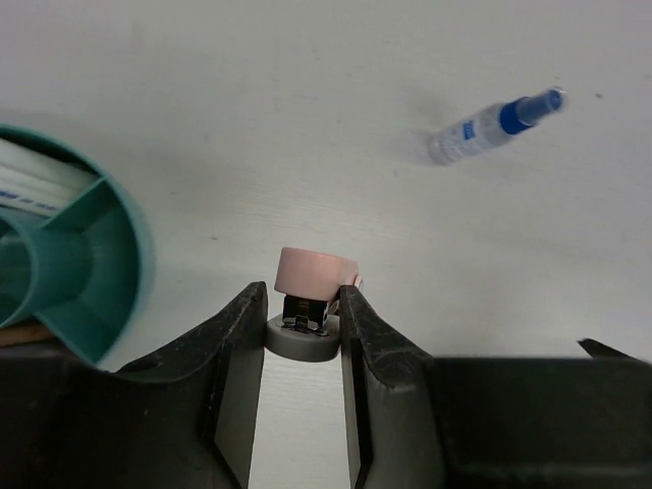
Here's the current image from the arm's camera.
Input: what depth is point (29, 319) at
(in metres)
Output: The camera is separated from point (29, 319) by 0.233 m.
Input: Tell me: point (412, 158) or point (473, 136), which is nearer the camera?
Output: The nearer to the camera, of point (412, 158) and point (473, 136), is point (473, 136).
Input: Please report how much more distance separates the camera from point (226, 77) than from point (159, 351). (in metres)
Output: Depth-wise, point (226, 77) exceeds point (159, 351) by 0.239 m.
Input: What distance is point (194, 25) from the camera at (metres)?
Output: Along the camera's viewing axis, point (194, 25) is 0.317 m out.
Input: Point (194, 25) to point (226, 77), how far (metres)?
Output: The distance separating point (194, 25) and point (226, 77) is roughly 0.047 m.
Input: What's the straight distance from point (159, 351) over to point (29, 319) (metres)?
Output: In the real scene, point (159, 351) and point (29, 319) are separated by 0.203 m, point to point.
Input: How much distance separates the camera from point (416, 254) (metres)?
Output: The depth of point (416, 254) is 0.367 m.
